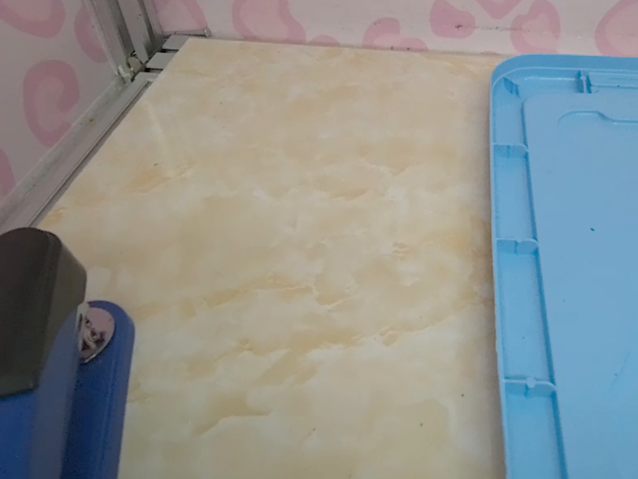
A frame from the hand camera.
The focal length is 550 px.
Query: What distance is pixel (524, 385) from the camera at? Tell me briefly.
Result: 8.0 inches, roughly.
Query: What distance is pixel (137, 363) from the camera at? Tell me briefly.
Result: 9.9 inches, roughly.
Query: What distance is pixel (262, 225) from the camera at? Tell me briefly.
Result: 11.8 inches, roughly.
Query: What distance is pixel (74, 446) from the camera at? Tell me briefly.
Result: 8.7 inches, roughly.
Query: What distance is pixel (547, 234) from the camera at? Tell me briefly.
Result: 10.2 inches, roughly.
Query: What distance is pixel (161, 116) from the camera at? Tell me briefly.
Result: 15.0 inches, roughly.
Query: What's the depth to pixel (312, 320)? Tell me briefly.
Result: Roughly 10.0 inches.
